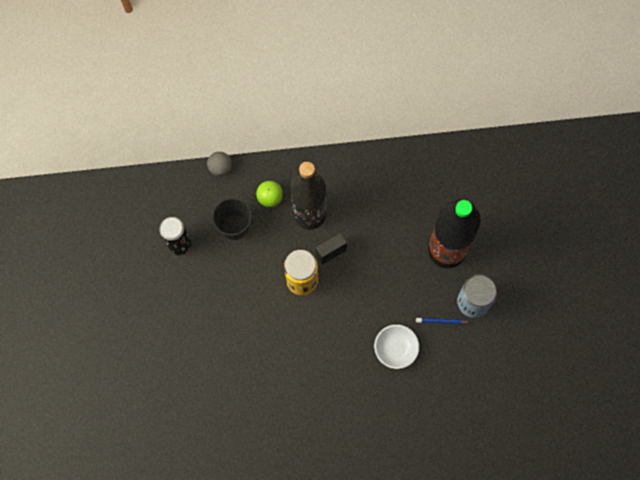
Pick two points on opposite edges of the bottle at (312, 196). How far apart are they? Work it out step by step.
True size ≈ 7.2 cm
Opposite edges: (291, 196), (325, 196)
Size in the image = 325 − 291 = 34 px
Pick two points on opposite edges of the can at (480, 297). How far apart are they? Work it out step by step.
True size ≈ 7.0 cm
Opposite edges: (463, 286), (491, 305)
Size in the image = √((491 − 463)² + (305 − 286)²) = 34 px
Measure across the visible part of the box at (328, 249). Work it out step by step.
True size ≈ 7.4 cm
Opposite edges: (317, 257), (345, 240)
Size in the image = √((345 − 317)² + (257 − 240)²) = 33 px
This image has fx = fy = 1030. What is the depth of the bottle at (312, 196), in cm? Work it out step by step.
Depth = focal length × true size ÷ size in the image = 1030 × 7.2 ÷ 34 = 218.1 cm
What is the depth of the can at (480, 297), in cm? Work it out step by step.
Depth = focal length × true size ÷ size in the image = 1030 × 7.0 ÷ 34 = 212.1 cm
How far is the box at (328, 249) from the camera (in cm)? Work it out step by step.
Depth = focal length × true size ÷ size in the image = 1030 × 7.4 ÷ 33 = 231.0 cm
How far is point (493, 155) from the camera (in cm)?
241.2
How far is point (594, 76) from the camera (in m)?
3.38
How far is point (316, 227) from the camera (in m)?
2.36
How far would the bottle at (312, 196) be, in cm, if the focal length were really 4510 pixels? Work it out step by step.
Depth = focal length × true size ÷ size in the image = 4510 × 7.2 ÷ 34 = 955.1 cm
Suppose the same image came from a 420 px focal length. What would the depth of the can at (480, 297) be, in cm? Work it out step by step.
Depth = focal length × true size ÷ size in the image = 420 × 7.0 ÷ 34 = 86.5 cm
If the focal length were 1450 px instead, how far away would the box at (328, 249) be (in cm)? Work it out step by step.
Depth = focal length × true size ÷ size in the image = 1450 × 7.4 ÷ 33 = 325.2 cm
